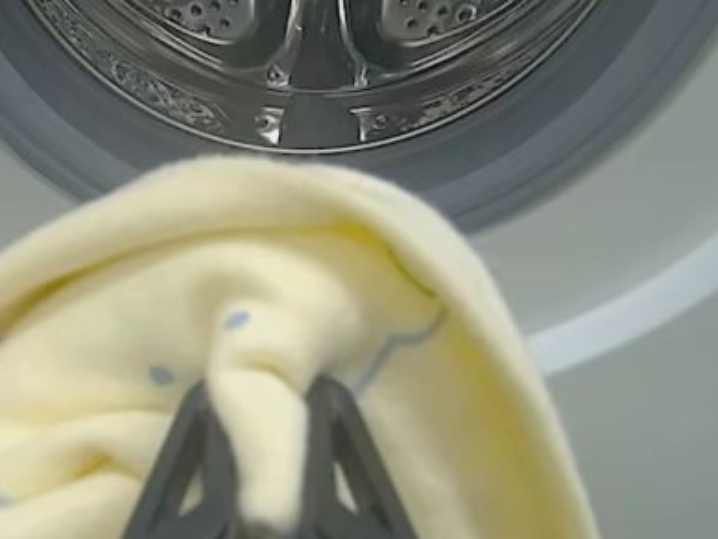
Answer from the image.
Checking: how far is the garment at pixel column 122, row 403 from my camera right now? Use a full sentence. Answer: Seen from the camera, the garment at pixel column 122, row 403 lies at a depth of 10.8cm.
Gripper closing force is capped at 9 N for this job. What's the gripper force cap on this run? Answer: The closing force is capped at 9 N.
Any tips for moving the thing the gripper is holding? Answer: Keep a firm pinch and avoid snagging it.
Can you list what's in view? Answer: A pale yellow cloth with blue marks, dark gripper fingers, and a round metal drum with a grey rim in a light-coloured front.
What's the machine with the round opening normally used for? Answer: It's normally used for washing or drying laundry.
